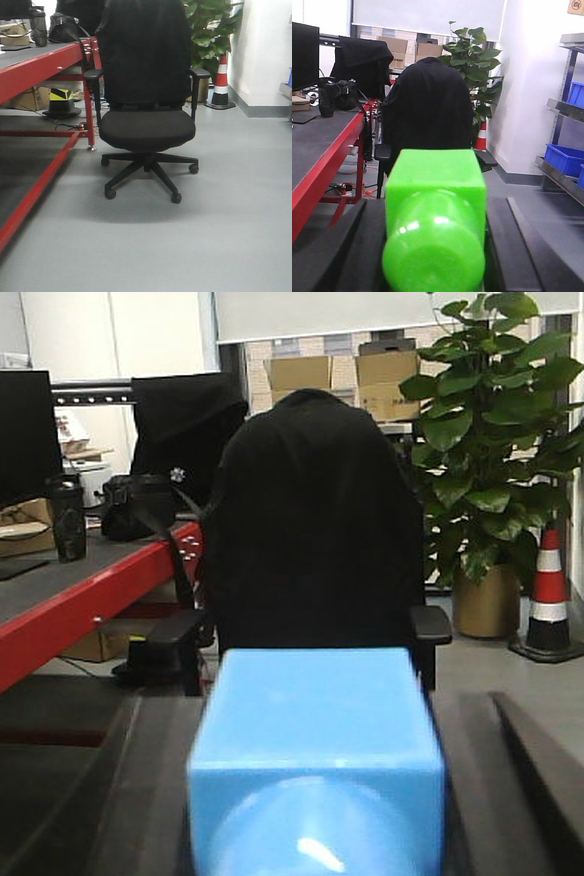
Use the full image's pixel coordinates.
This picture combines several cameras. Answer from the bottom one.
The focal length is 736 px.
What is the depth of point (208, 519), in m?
1.79
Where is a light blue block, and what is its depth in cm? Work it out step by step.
Location: (317, 736)
Endpoints: (187, 789), (446, 789)
Apparent size = 446 - 187 = 259 px
True size ~ 2.9 cm
Distance = focal length * true size / apparent size = 736 * 2.9 / 259 = 8.2 cm
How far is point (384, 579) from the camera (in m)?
1.72
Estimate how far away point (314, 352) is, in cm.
320.8
